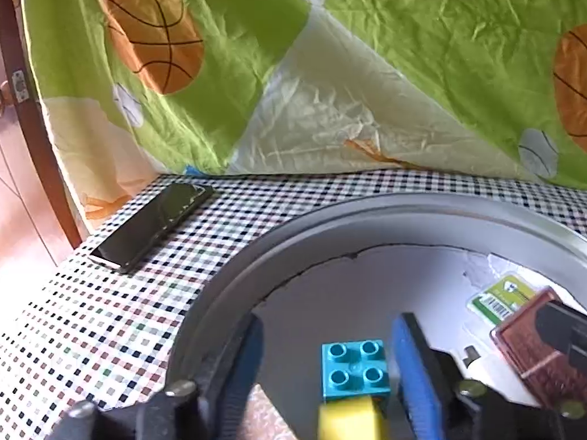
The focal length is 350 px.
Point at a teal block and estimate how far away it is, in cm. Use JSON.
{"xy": [353, 368], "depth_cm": 15.7}
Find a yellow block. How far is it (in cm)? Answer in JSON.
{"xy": [353, 437], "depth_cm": 13.6}
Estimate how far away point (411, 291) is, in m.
0.243
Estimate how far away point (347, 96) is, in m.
0.355
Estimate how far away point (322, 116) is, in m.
0.370
